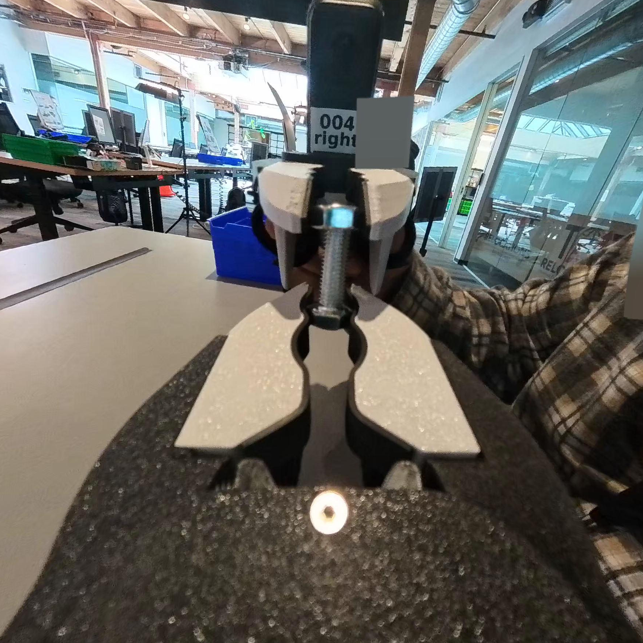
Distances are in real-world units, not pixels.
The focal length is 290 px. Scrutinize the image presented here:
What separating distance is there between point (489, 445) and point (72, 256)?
27.33 inches

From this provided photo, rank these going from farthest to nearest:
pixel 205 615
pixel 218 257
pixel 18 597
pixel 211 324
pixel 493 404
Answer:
pixel 218 257 → pixel 211 324 → pixel 18 597 → pixel 493 404 → pixel 205 615

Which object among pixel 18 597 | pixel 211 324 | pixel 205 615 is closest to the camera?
pixel 205 615

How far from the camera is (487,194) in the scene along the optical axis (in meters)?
3.58

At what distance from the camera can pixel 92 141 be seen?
2516 mm

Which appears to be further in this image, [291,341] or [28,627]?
[291,341]

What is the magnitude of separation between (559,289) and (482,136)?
5188 mm

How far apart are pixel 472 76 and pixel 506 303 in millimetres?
5976

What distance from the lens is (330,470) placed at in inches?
9.26

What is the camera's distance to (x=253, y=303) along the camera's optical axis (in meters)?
0.48

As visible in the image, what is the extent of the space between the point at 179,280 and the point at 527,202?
147.90 inches

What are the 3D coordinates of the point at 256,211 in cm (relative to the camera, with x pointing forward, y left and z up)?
(17.1, 3.8, 6.5)

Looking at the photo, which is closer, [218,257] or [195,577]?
[195,577]

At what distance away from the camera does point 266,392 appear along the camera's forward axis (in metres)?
0.08

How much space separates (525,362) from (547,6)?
451.0 cm

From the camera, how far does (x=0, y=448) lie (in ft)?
0.72

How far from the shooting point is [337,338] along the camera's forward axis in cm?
41.2

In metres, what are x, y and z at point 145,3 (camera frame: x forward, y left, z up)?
(4.817, 2.943, 5.324)

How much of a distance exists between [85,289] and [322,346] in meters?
0.36

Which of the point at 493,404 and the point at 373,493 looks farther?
the point at 493,404

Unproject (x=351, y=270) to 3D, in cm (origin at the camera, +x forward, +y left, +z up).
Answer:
(19.7, -2.0, 3.5)

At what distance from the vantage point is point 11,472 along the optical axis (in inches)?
8.10

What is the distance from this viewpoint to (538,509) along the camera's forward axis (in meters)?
0.05
